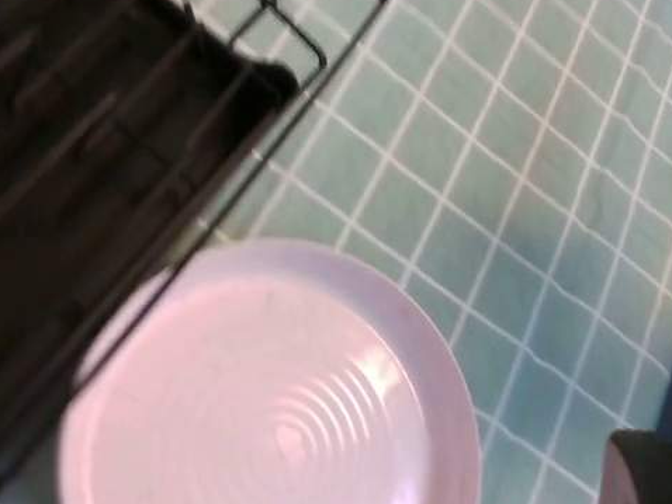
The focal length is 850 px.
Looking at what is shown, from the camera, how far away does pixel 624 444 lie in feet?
0.350

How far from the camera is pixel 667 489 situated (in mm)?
93

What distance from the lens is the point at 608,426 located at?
504 mm

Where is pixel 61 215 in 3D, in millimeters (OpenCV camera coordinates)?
(-116, -15, 370)

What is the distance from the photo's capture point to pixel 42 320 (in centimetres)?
35.2

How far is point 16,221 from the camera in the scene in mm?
361

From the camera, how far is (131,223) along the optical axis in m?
0.383

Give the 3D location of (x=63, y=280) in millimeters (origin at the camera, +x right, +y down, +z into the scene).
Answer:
(-112, 12, 362)

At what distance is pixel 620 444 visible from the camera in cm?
10.7

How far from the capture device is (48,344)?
35.0cm

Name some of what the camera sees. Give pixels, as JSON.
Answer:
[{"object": "rack", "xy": [66, 146]}]
